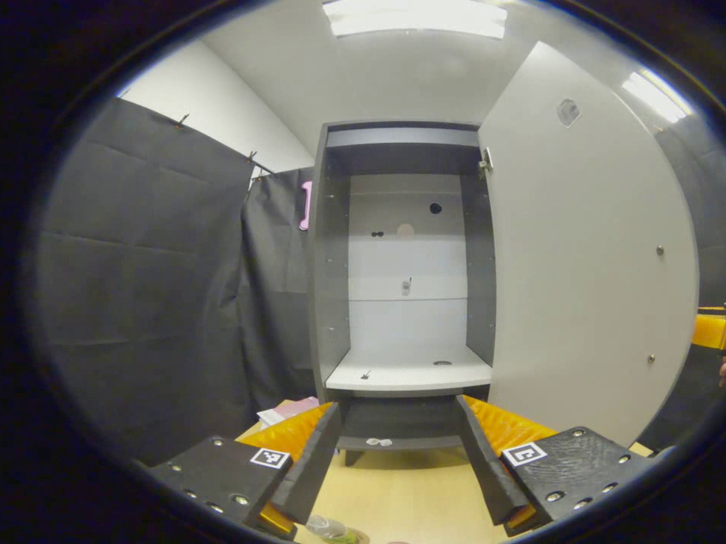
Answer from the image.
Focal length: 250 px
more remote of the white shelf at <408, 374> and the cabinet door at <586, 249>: the white shelf
